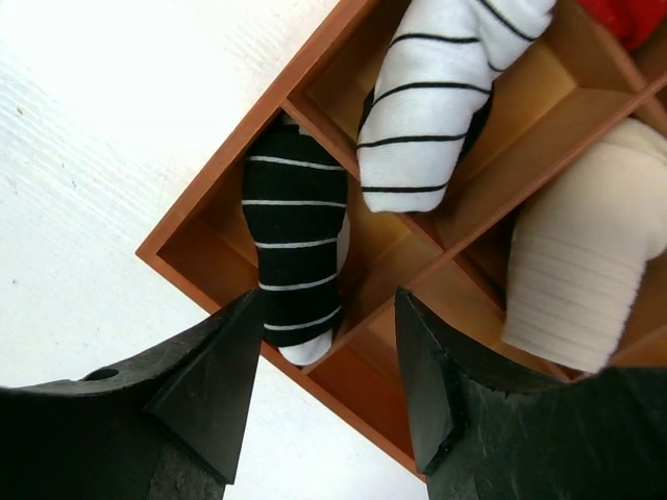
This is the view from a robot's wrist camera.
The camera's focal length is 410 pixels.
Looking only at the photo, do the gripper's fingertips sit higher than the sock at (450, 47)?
No.

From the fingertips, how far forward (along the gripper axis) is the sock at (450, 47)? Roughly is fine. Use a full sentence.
The sock at (450, 47) lies ahead of the gripper tips, along the gripper axis, by 5 cm.

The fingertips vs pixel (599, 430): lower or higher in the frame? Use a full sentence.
The fingertips are higher in the frame.

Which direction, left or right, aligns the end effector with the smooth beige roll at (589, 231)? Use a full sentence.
In this image, the smooth beige roll at (589, 231) sits on the gripper's right.

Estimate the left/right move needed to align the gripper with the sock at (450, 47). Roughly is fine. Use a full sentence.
Seen from the wrist camera, the sock at (450, 47) is offset from the fingertips by 4 cm right.

